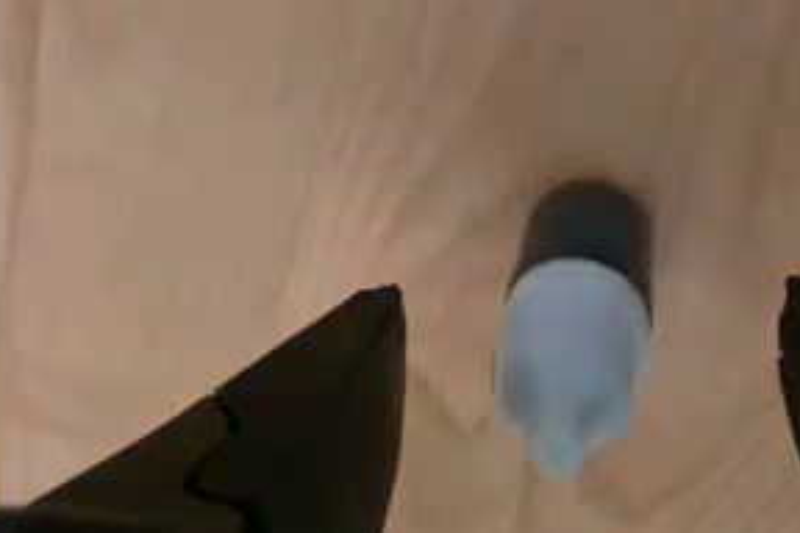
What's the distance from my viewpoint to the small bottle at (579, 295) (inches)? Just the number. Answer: 3.9
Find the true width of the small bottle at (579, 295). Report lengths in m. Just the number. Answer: 0.015
